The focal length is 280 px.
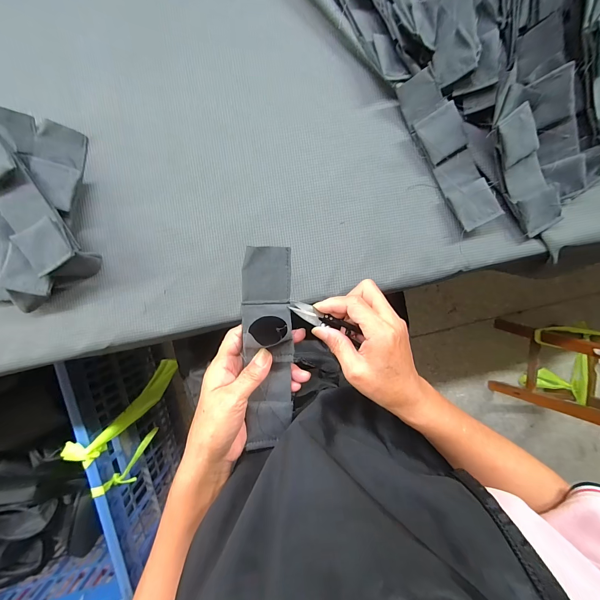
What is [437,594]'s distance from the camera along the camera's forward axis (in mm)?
115

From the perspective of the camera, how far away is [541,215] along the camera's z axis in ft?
1.17

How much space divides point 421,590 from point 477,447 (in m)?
0.18

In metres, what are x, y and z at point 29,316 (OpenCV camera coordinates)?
(-0.328, 0.020, 0.343)

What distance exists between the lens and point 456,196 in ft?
1.17

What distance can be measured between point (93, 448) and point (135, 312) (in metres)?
0.51

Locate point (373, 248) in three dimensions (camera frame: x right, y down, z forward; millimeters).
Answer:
(98, -68, 377)

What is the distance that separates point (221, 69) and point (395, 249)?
0.33 meters

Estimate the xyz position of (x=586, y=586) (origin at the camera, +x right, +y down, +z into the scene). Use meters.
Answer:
(0.158, 0.158, 0.156)

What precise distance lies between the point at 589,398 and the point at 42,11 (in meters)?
1.64

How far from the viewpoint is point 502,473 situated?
0.26 meters

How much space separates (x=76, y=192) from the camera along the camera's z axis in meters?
0.33

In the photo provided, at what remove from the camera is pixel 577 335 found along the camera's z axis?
3.450 ft

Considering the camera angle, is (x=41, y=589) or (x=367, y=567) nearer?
(x=367, y=567)

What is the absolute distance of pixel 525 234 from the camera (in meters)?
0.37

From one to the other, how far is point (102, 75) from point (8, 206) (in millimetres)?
203

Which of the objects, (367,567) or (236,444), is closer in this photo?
(367,567)

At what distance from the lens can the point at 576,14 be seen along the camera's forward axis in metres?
0.30

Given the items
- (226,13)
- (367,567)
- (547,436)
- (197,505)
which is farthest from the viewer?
(547,436)

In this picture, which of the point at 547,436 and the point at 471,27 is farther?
the point at 547,436

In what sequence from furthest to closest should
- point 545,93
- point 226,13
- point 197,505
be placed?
1. point 226,13
2. point 545,93
3. point 197,505

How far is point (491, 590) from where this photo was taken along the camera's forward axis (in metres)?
0.14
